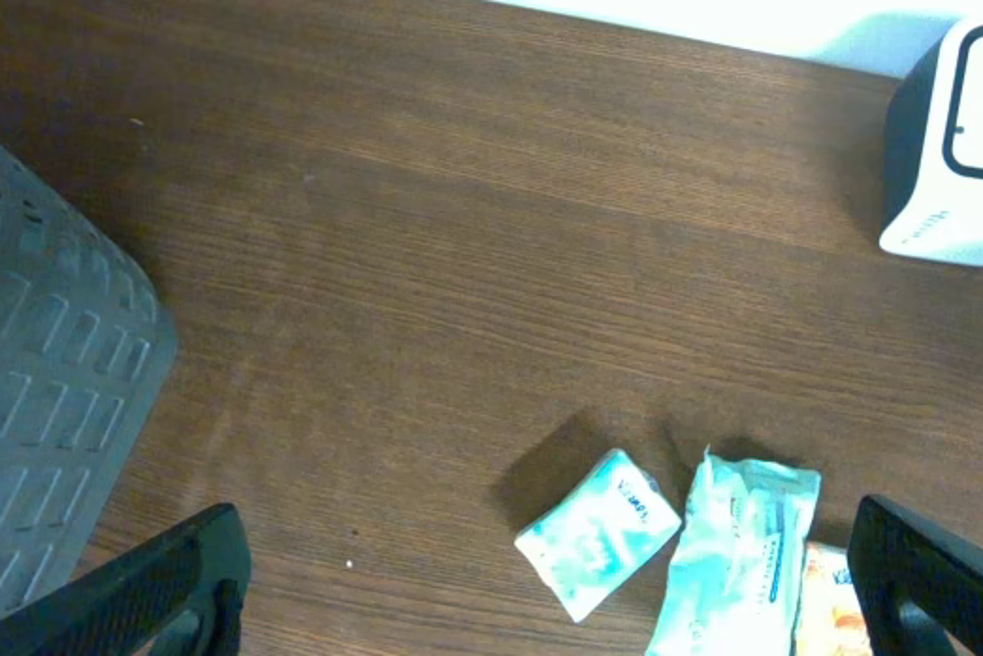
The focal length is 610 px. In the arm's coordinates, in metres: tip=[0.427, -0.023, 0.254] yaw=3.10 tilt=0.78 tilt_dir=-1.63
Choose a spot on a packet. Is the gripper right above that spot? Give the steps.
Packet: at (592, 541)
Spot straight below the gripper: (538, 527)
Error right in the picture ≈ 0.027 m
Error up in the picture ≈ -0.007 m
Picture right, in the arm's axes = (cos(yaw), sin(yaw)) = (cos(3.10), sin(3.10)) = (-0.999, 0.042)
Picture up, in the arm's axes = (-sin(yaw), cos(yaw)) = (-0.042, -0.999)
Move = error right × picture right + error up × picture up = 0.027 × (-0.999, 0.042) + (-0.007) × (-0.042, -0.999) = (-0.027, 0.008) m
Goal = tip + move = (0.427, -0.023) + (-0.027, 0.008) = (0.400, -0.015) m
Length of the move = √((-0.027)² + 0.008²) = 0.028 m
Lined up (within 0.02 m)? 0.028 ≥ 0.02, so no
